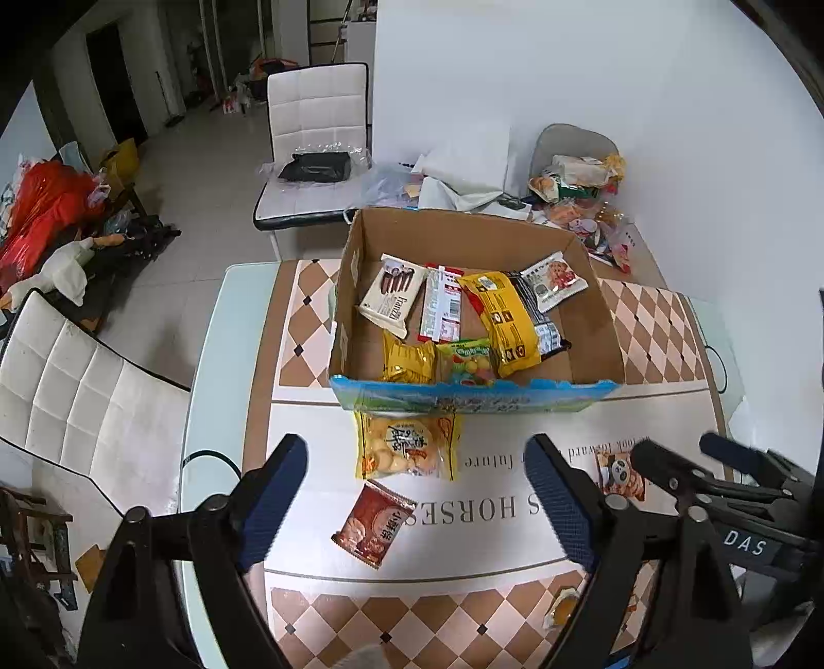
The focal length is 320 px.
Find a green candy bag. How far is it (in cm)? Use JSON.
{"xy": [467, 360], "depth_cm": 37.7}
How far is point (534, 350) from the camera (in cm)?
39.2
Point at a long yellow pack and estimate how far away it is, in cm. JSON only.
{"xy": [502, 323], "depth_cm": 39.0}
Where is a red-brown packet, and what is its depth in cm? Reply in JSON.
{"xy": [373, 526], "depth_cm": 30.9}
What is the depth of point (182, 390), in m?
0.609
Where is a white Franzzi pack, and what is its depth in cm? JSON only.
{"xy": [392, 300], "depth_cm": 40.0}
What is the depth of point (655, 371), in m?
0.436
